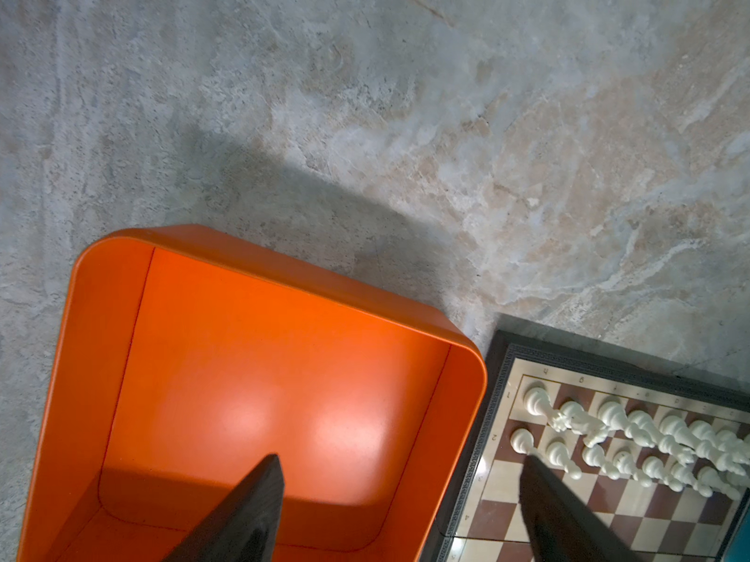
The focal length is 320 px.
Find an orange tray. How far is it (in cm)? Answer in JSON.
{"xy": [230, 354], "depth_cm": 19.0}
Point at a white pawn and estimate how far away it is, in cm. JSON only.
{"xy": [614, 414], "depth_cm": 22.6}
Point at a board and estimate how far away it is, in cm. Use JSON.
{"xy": [671, 525], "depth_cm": 27.5}
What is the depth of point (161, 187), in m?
0.17
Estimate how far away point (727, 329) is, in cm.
26.3
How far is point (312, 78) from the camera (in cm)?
17.2
